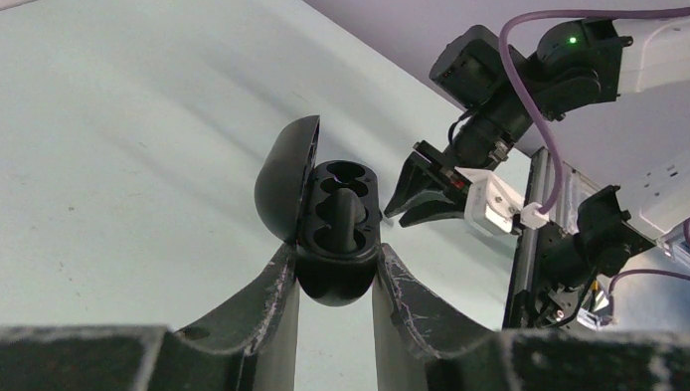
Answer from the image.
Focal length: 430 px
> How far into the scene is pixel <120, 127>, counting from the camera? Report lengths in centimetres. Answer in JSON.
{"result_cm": 46.8}
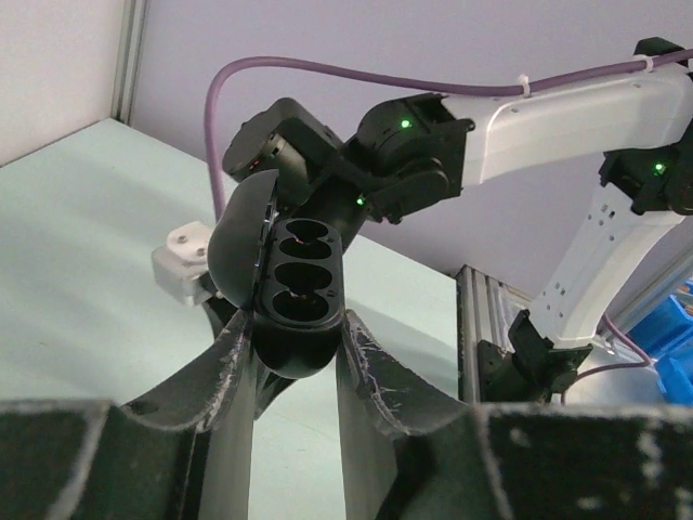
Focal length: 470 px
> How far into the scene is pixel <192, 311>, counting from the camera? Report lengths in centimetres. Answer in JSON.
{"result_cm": 55.7}
